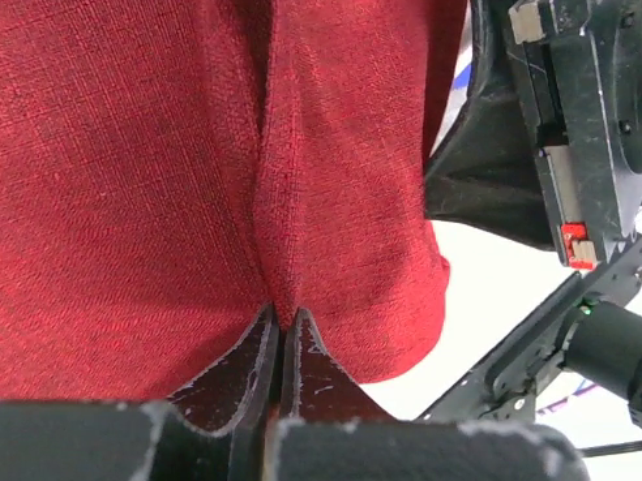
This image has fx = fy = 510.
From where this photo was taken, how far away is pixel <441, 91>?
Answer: 22.1 centimeters.
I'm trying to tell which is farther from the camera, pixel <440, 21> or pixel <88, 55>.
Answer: Pixel <440, 21>.
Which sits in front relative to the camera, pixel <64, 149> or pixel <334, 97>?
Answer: Pixel <64, 149>.
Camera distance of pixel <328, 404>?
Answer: 7.7 centimeters.
